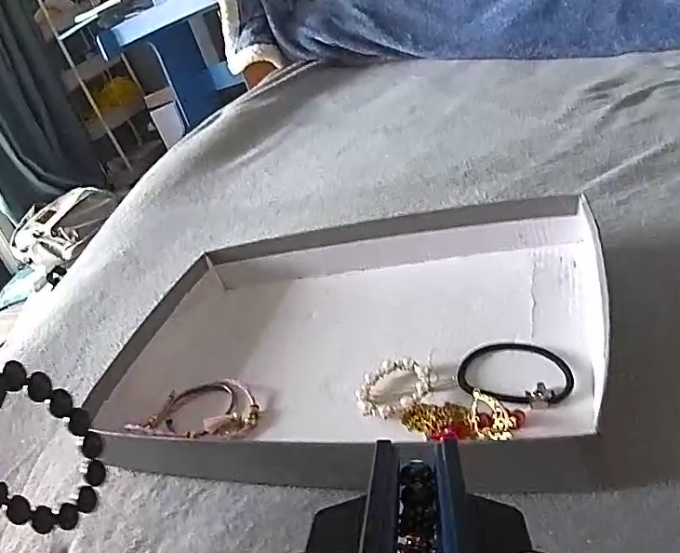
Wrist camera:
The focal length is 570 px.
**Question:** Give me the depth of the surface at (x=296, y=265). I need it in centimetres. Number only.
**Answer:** 43.0

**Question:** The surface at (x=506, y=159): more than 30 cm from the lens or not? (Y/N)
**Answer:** Y

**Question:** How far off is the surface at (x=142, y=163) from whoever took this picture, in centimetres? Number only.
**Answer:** 217.6

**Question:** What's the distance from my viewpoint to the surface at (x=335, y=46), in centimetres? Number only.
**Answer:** 99.5

